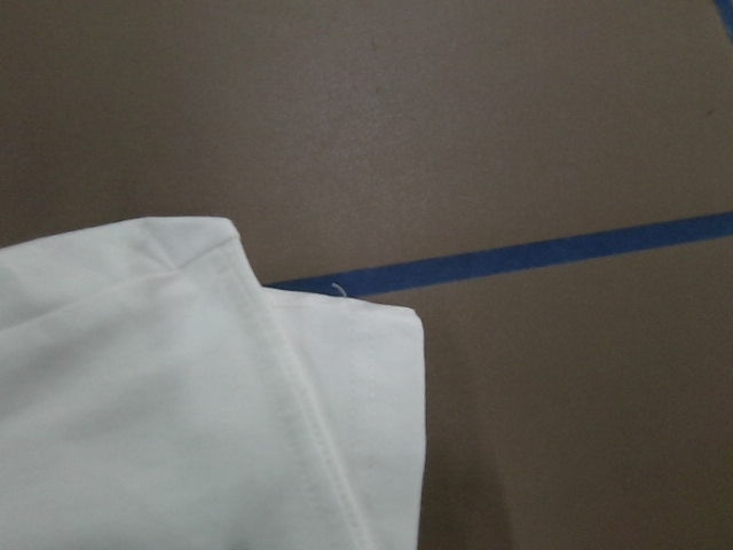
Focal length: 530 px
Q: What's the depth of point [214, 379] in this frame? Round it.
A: 16 cm
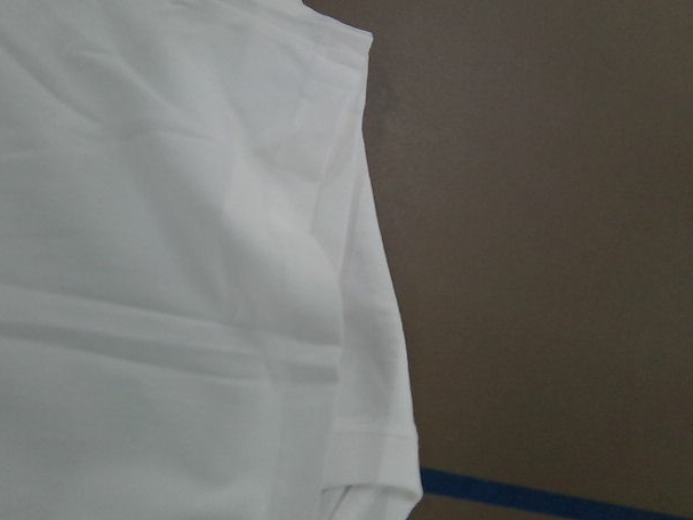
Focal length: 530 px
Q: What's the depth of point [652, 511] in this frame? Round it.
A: 26 cm
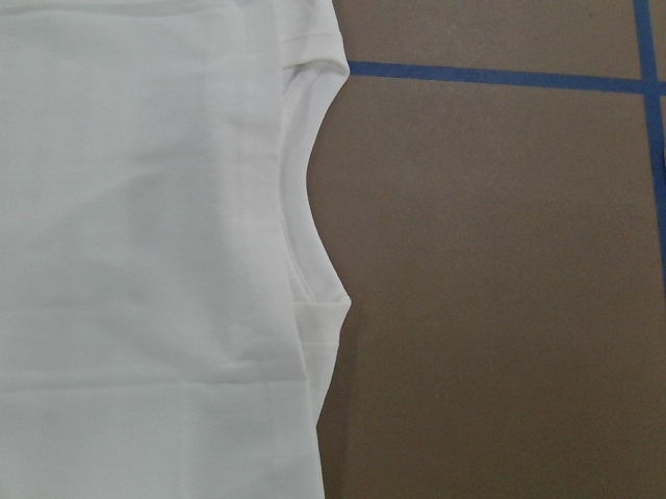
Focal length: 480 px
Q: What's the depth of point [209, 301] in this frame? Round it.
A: 25 cm
